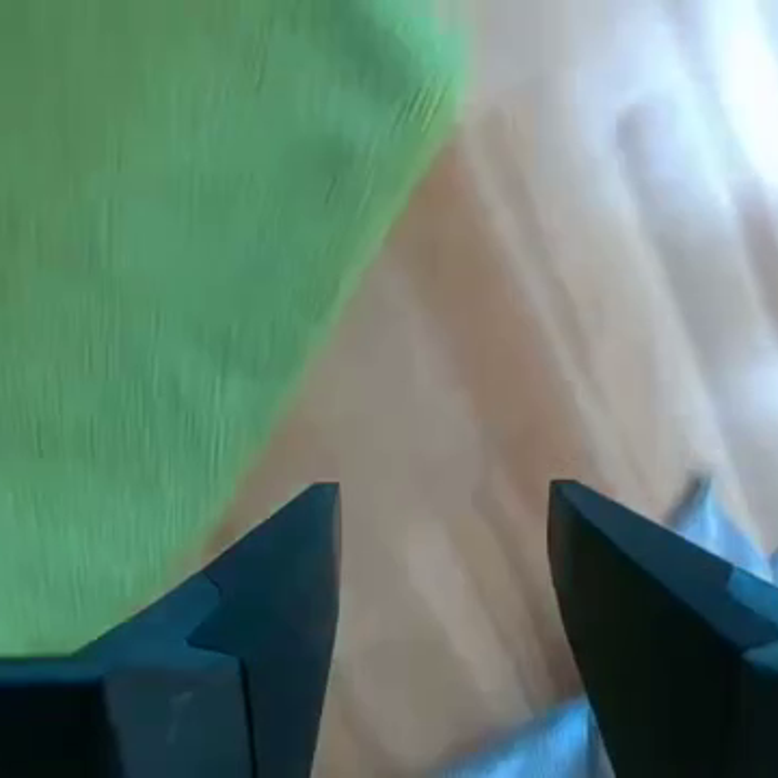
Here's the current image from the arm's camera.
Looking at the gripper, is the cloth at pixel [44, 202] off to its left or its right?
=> left
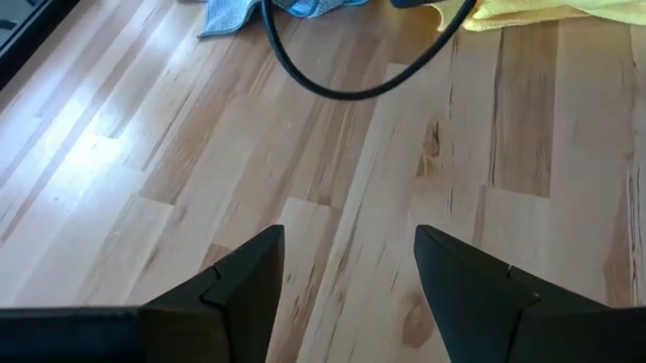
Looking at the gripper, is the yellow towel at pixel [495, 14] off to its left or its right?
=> right
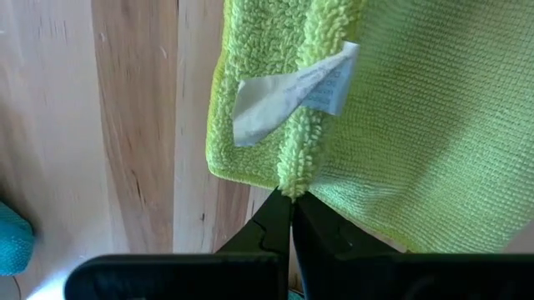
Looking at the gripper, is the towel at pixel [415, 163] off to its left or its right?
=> right
